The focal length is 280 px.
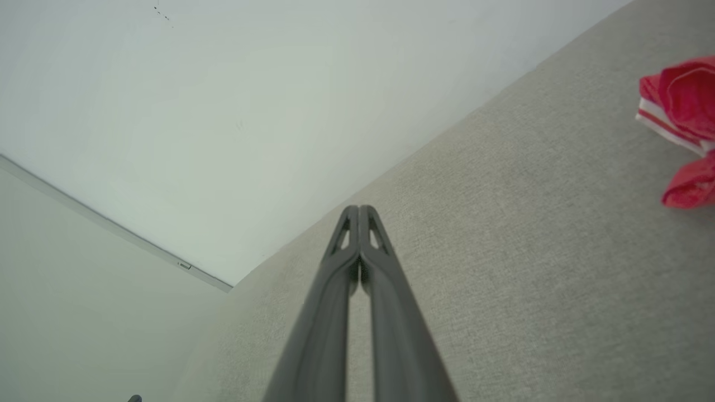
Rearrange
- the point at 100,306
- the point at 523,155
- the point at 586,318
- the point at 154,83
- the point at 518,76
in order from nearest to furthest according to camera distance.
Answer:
the point at 586,318 < the point at 523,155 < the point at 518,76 < the point at 154,83 < the point at 100,306

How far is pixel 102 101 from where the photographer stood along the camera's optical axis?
0.692m

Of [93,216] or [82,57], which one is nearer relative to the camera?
[82,57]

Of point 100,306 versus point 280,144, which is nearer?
point 280,144

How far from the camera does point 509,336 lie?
7.17 inches

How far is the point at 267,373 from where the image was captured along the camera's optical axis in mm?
346

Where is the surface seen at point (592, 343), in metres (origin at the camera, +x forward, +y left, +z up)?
(0.151, -0.136, -0.084)

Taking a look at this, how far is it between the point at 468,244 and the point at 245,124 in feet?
2.015

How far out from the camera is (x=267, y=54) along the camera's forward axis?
0.576 meters

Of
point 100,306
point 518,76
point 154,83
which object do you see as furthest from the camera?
point 100,306

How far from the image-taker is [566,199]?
0.212m

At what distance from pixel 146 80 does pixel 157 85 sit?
0.029 m

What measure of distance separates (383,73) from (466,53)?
16.6 centimetres

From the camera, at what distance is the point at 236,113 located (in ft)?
2.176

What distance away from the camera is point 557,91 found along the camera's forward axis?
30.1cm

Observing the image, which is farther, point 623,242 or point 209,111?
point 209,111

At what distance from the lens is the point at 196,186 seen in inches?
32.23

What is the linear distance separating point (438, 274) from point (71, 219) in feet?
4.126

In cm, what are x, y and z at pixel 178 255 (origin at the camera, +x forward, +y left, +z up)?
(104.5, 69.0, -22.6)

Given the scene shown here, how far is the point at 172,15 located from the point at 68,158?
0.649 m

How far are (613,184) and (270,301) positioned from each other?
0.486m

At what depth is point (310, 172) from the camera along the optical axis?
2.425 feet

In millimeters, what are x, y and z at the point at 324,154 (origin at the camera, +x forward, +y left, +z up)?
(703, 81, 109)
